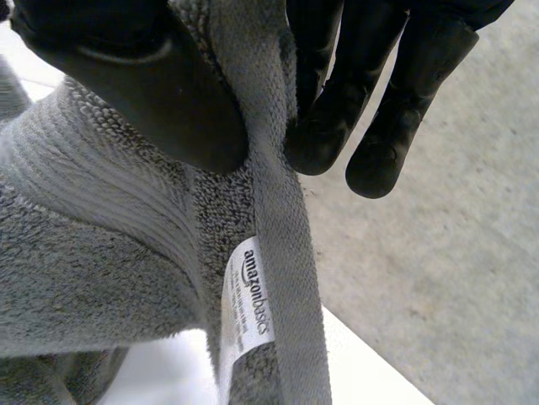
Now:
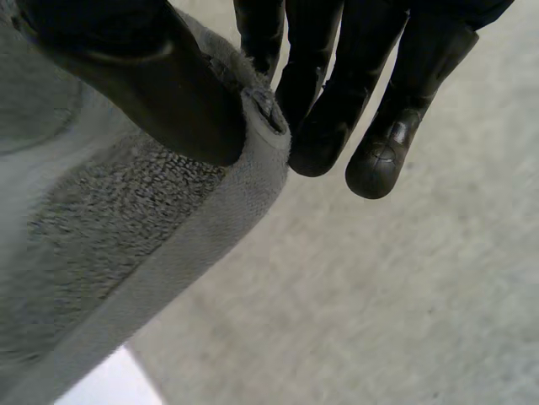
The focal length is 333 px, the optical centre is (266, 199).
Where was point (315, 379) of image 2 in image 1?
out of view
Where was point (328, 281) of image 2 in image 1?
[533, 210]
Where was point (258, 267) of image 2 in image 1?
[445, 216]
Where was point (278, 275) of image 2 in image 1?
[470, 218]
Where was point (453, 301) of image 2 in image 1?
out of view
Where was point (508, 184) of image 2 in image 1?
out of view
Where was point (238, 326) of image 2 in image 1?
[440, 277]
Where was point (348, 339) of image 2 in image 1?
out of view
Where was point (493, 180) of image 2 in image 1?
out of view
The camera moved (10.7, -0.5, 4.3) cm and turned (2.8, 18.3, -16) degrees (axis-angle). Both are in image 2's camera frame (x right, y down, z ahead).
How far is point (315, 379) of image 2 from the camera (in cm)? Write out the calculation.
In image 1: out of view, so can't triangulate
Depth by eye ≈ 55.5 cm
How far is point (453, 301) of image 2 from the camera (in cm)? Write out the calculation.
In image 1: out of view, so can't triangulate
Depth by eye ≈ 53.9 cm
